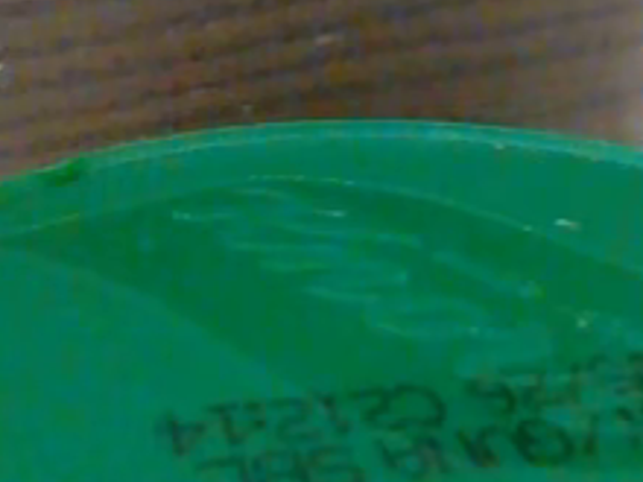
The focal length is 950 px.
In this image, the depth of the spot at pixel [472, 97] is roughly 102 millimeters.
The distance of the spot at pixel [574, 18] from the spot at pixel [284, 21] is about 30 millimeters.
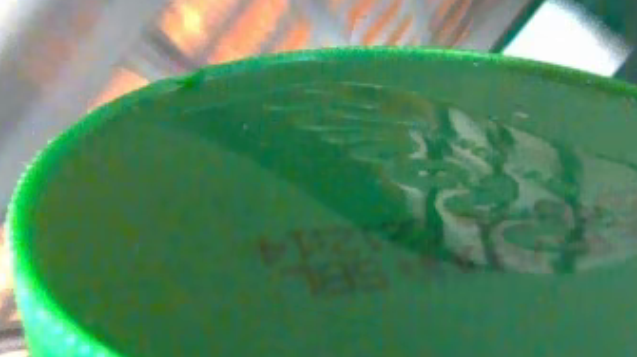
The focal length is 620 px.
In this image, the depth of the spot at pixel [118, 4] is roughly 110 millimeters.
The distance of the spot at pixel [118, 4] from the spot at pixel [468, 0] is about 198 millimeters.
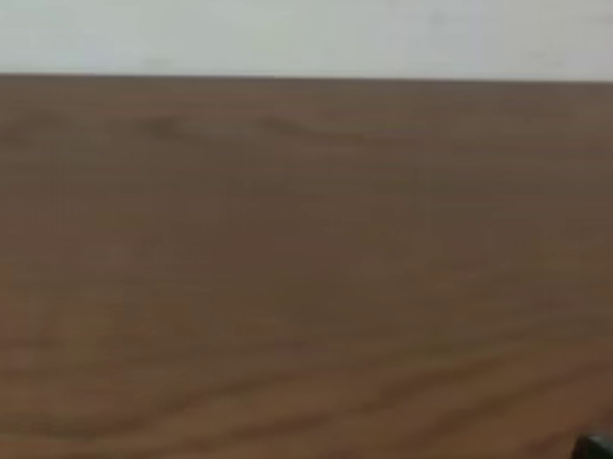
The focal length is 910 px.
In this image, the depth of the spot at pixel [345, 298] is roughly 426 millimeters.
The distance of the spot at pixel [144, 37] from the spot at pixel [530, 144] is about 249 millimeters.
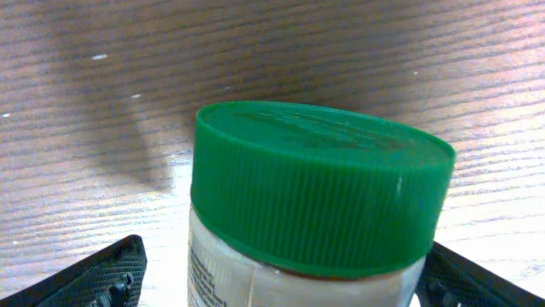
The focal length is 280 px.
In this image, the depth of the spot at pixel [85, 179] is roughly 113 millimeters.
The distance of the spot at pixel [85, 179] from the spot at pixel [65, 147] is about 14 millimeters.
